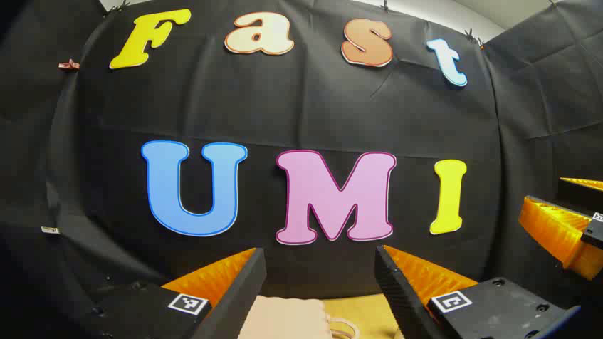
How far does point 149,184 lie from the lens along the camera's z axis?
0.584 metres

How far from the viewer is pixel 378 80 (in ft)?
2.279

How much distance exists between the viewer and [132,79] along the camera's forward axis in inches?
23.02

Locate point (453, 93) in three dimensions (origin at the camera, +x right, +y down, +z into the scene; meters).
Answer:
(0.611, -0.337, 0.739)

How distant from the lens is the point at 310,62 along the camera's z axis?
26.26 inches

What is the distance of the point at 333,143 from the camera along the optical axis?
0.653 m

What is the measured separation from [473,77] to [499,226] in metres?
0.798

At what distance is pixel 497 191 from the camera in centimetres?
71.2

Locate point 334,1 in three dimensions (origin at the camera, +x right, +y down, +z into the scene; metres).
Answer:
(0.124, -0.812, 0.734)

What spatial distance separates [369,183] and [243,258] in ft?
1.869

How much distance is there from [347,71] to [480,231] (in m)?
0.891

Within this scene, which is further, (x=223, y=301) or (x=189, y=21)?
(x=189, y=21)

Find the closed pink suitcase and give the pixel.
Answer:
(285, 335)

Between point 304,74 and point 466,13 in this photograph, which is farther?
point 466,13

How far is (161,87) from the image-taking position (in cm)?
60.0

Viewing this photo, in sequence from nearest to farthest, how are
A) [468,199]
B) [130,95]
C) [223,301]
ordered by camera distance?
1. [223,301]
2. [130,95]
3. [468,199]

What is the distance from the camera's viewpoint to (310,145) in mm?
646

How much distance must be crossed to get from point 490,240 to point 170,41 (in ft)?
5.197
